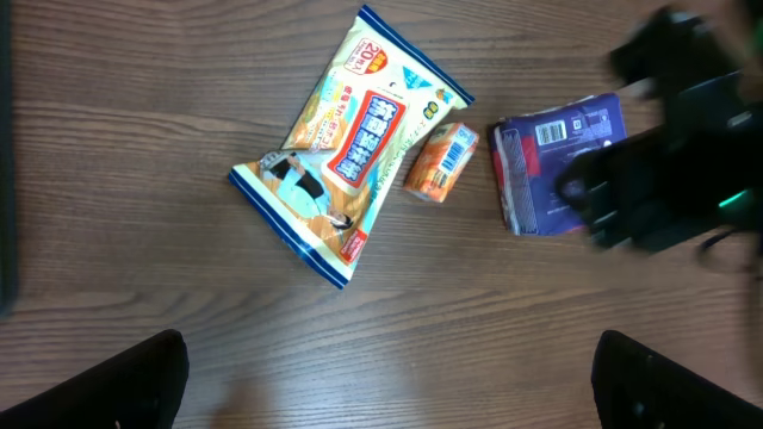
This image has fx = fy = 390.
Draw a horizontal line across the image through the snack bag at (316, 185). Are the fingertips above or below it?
Below.

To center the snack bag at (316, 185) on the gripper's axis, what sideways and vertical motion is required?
5.7 cm to the left and 5.2 cm down.

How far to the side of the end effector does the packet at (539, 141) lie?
14.8 cm to the right.

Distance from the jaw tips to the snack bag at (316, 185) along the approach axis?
~24.2 cm.

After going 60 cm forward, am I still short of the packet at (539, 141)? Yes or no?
No.

